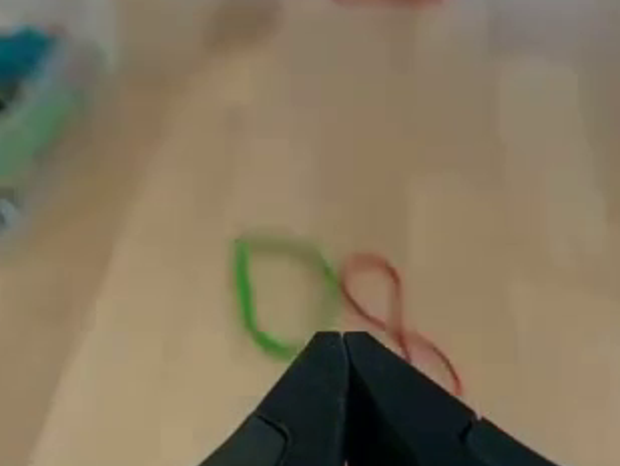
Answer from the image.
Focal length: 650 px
Looking through the camera, the spot at pixel (173, 244) is about 0.318 meters away.
The spot at pixel (528, 270) sits 0.301 meters from the camera.
Out of the spot at pixel (103, 99) and the spot at pixel (560, 236), the one further from the camera is the spot at pixel (103, 99).
The direct distance between the spot at pixel (560, 236) and the spot at pixel (117, 103) works out to 0.264 meters.
